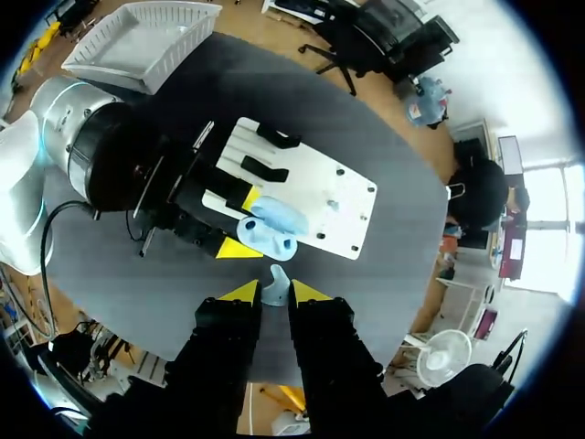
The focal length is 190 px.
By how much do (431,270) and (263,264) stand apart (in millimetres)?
539

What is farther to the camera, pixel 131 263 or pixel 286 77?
pixel 286 77

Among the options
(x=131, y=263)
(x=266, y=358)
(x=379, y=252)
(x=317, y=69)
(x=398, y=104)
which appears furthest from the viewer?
(x=398, y=104)

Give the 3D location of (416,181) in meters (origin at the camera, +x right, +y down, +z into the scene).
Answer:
(0.362, -0.085, 0.425)

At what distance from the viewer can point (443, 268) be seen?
203.3 cm

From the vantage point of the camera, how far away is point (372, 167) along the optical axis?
1.224 feet

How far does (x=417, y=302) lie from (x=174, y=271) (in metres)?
0.638

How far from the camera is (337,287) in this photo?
1.130ft

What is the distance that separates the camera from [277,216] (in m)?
0.145

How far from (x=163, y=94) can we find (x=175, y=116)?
6.3 cm

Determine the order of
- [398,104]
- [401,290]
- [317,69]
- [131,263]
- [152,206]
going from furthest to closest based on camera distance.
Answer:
[398,104] > [317,69] > [401,290] > [131,263] > [152,206]

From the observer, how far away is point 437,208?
463 millimetres

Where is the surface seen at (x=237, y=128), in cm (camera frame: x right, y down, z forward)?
(-7.2, -13.7, 28.6)

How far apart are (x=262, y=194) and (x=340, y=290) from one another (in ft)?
0.774

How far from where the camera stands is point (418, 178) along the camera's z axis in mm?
428

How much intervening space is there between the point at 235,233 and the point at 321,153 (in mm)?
206

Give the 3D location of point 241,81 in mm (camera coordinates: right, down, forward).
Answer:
(-74, -245, 296)

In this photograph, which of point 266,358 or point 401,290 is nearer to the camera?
point 266,358

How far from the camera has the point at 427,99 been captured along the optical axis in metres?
1.212

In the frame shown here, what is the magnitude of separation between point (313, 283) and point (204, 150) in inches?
11.48

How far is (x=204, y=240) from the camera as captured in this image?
0.144 metres

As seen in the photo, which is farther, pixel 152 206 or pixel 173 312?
pixel 173 312

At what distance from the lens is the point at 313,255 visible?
329 millimetres
